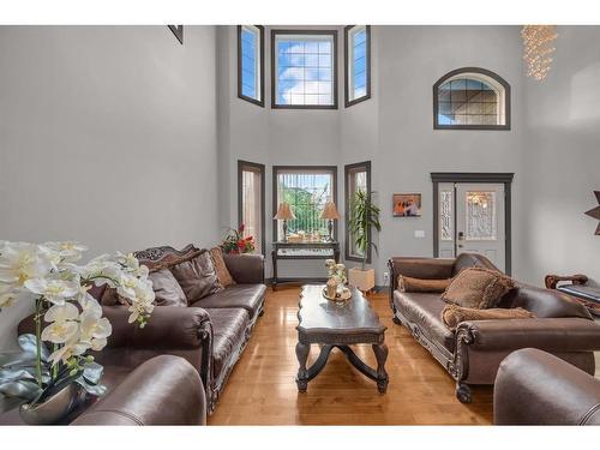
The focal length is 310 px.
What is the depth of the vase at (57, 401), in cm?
88.2
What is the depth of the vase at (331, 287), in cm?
315.0
